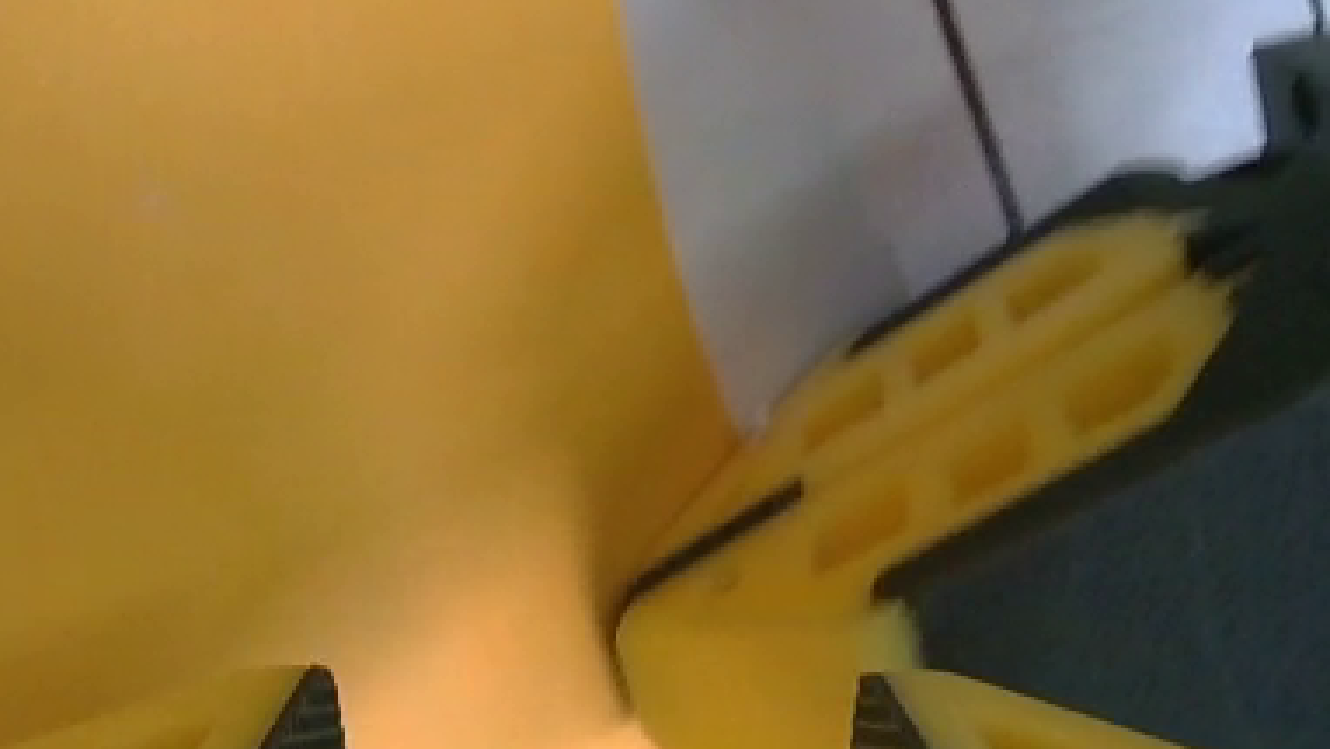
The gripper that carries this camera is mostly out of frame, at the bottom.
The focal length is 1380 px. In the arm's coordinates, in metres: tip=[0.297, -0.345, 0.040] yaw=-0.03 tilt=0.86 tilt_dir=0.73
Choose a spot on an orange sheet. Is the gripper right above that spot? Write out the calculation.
Orange sheet: at (71, 256)
Going straight down, the gripper lands at: (364, 657)
Offset right in the picture ≈ -0.026 m
Offset up in the picture ≈ 0.032 m
Picture right, in the arm's axes = (cos(yaw), sin(yaw)) = (cos(-0.03), sin(-0.03)) = (1.000, -0.030)
Picture up, in the arm's axes = (-sin(yaw), cos(yaw)) = (0.030, 1.000)
Move = offset right × picture right + offset up × picture up = -0.026 × (1.000, -0.030) + 0.032 × (0.030, 1.000) = (-0.025, 0.033) m
Target = tip + move = (0.297, -0.345) + (-0.025, 0.033) = (0.272, -0.312) m
Distance to move = √((-0.025)² + 0.033²) = 0.041 m
Lined up (within 0.02 m)? 0.041 ≥ 0.02, so no
